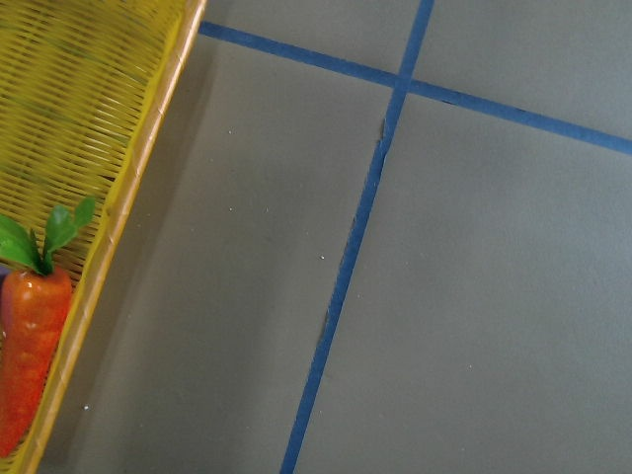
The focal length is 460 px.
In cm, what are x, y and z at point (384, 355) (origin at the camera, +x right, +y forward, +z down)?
(5.0, 34.1, 8.9)

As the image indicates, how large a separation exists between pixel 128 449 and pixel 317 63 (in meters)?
0.320

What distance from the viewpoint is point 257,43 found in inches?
13.13

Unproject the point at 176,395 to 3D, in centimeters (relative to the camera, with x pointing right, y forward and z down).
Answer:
(-10.6, 34.3, 12.0)

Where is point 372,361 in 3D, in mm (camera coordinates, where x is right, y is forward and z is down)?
(42, 341, 94)

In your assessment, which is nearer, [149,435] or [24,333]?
[24,333]

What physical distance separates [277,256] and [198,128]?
0.110 m

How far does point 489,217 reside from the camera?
336 mm

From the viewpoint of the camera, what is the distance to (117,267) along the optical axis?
34.1 centimetres

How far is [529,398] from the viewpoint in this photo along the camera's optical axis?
13.34 inches

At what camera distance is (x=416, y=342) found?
34.0 centimetres

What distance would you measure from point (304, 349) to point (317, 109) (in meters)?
0.178

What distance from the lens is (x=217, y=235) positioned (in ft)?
1.112

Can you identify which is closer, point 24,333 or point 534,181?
point 24,333

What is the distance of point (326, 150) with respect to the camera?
0.336 m

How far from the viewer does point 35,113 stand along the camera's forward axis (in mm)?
335

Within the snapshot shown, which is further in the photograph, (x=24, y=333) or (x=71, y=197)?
(x=71, y=197)

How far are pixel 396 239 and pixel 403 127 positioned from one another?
8.2 cm

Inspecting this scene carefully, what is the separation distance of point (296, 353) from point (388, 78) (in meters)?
0.214

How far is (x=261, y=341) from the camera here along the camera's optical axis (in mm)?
342

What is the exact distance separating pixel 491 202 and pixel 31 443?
1.140ft
